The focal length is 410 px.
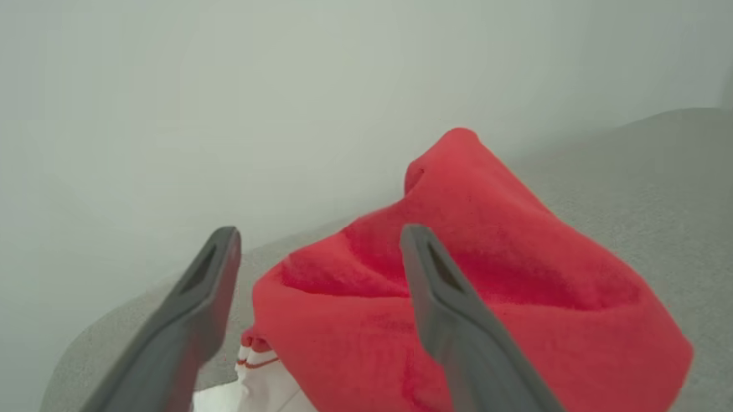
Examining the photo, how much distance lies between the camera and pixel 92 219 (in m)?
0.381

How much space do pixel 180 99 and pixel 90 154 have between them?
0.330 feet

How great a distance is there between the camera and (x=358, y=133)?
0.496 m

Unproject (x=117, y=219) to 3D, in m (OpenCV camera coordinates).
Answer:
(-0.253, 0.014, 0.393)

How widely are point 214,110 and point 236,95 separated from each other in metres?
0.027

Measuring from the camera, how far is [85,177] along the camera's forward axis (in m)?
0.364

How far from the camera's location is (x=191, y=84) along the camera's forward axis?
38.3cm

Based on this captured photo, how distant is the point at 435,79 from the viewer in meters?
0.520

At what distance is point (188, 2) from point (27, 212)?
0.817 feet

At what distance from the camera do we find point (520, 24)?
21.53 inches

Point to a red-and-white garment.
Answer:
[558,357]

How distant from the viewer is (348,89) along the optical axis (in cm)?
46.6

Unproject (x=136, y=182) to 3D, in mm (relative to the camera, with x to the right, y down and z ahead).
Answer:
(-231, -24, 390)

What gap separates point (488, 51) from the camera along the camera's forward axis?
1.774 feet

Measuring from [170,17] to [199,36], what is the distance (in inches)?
1.18
